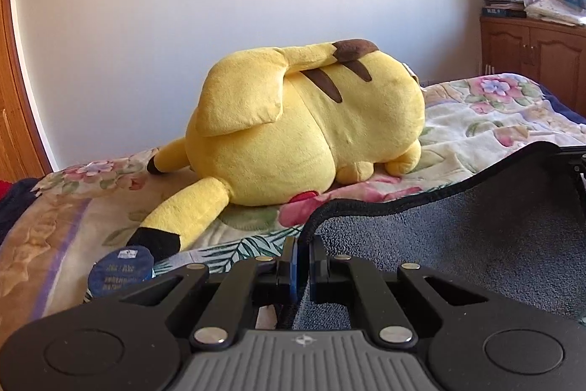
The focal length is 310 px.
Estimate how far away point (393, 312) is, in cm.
6.8
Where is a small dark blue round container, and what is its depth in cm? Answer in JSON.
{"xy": [122, 267], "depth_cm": 23.1}
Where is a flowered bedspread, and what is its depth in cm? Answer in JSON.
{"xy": [492, 118], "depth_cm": 63.2}
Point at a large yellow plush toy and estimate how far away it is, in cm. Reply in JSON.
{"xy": [302, 124], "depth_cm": 42.8}
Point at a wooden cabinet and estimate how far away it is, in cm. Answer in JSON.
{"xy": [554, 60], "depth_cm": 103.9}
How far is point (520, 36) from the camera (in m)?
1.207
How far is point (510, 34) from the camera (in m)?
1.274
